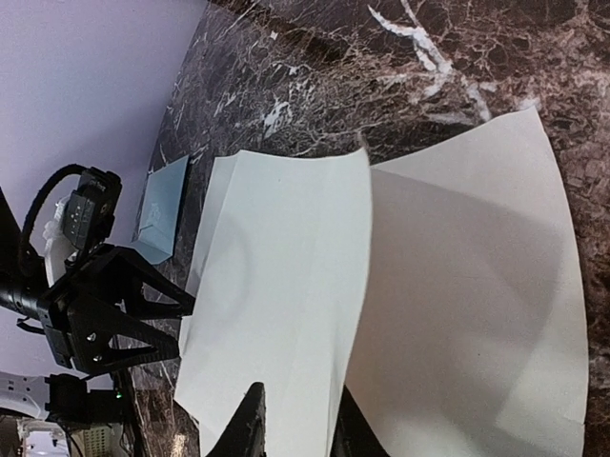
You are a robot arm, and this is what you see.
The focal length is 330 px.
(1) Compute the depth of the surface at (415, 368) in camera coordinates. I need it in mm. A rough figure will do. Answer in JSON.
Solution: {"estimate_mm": 104}
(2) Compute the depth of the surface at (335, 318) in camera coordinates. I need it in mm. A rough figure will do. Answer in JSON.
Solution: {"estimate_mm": 136}
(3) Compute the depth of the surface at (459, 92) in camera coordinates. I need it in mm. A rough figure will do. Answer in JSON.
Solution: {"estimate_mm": 106}
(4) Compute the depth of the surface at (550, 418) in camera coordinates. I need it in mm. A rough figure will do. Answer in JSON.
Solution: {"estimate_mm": 63}
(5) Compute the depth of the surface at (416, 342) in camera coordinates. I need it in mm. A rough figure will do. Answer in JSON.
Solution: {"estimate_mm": 106}
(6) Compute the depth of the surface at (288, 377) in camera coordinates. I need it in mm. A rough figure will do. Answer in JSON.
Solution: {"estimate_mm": 152}
